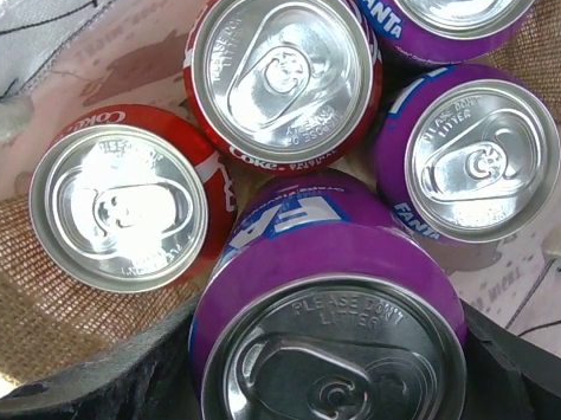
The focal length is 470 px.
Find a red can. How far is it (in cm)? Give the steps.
Pixel: (283, 75)
Edge pixels: (200, 121), (366, 22)
Apparent span = √((366 − 200)² + (121 − 22)²) = 193 px
True span ≈ 5.8 cm
Depth = focal length × true span / apparent span = 470 × 5.8 / 193 = 14.1 cm
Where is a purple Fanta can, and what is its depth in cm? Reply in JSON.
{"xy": [442, 4], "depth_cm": 13.9}
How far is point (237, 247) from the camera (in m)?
0.109
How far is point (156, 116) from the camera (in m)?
0.148
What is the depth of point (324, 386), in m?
0.092
